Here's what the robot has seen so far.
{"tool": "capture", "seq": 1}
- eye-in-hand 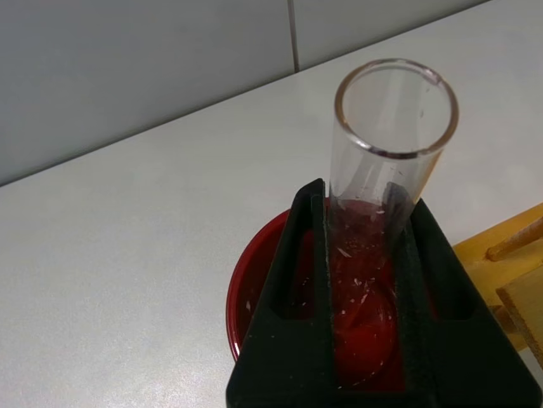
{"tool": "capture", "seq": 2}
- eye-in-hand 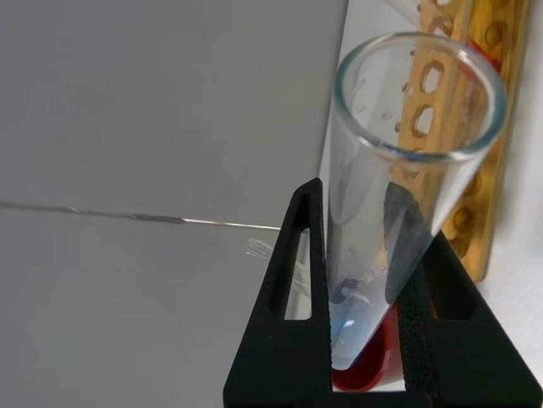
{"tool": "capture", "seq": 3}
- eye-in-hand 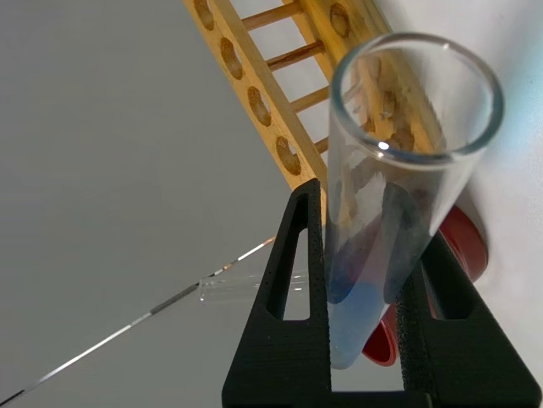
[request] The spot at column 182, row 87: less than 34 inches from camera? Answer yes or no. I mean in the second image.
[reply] yes
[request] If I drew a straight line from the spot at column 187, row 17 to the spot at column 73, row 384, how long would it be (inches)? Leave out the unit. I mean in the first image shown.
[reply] 8.1
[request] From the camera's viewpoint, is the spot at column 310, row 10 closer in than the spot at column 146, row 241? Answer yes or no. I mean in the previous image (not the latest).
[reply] no
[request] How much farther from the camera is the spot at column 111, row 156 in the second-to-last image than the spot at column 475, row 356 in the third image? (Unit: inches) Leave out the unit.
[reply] 11.4
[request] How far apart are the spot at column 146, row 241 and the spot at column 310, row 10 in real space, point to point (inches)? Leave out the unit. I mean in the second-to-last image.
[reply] 11.7
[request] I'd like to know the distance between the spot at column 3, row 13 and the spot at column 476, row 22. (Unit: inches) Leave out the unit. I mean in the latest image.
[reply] 15.6
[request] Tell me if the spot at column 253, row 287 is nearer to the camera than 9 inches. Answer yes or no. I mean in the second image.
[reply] no
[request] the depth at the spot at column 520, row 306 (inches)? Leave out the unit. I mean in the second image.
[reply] 10.6
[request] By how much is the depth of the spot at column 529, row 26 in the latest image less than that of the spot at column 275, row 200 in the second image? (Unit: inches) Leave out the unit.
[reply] 11.9
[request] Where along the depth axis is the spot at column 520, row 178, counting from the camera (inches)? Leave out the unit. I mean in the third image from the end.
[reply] 9.6
